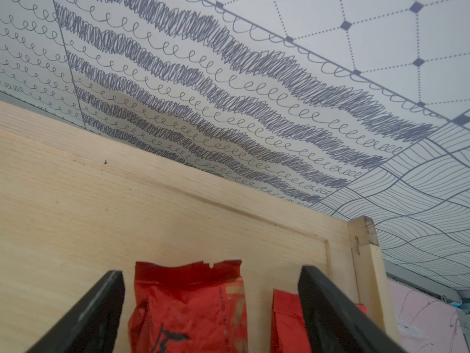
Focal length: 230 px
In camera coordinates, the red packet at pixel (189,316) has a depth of 9.7 centimetres.
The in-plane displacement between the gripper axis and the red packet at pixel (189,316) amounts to 0.9 centimetres to the left and 1.5 centimetres down.
